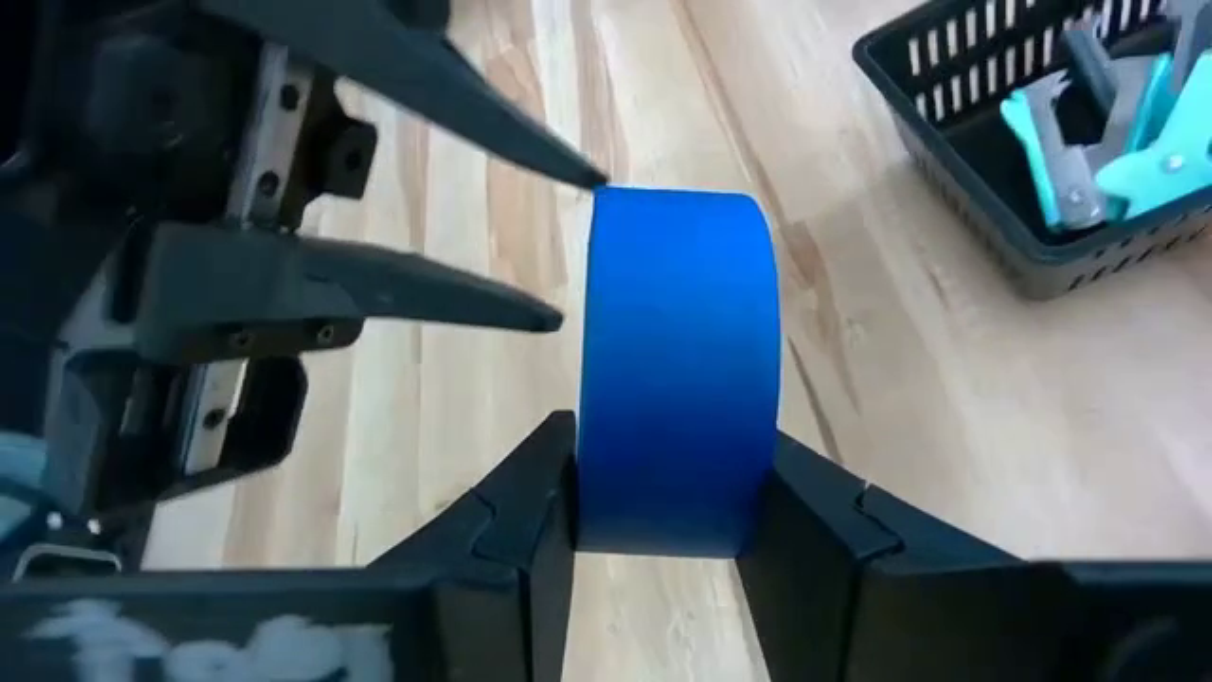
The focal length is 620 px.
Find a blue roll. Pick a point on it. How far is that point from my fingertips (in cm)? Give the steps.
Where the fingertips would meet: at (663, 443), depth ~ 10.9 cm
Blue roll: at (678, 362), depth ~ 7.7 cm
Ahead = object depth - fingertip depth = 7.7 - 10.9 = -3.2 cm
Right of the fingertips ~ -0.1 cm
Down from the fingertips ~ -1.5 cm
Total distance = sqrt(ahead**2 + right**2 + down**2) = sqrt((-3.2)**2 + (-0.1)**2 + (-1.5)**2) = 3.5 cm
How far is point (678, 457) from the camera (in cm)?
7.8
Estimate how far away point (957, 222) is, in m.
0.230
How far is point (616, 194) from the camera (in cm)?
9.1
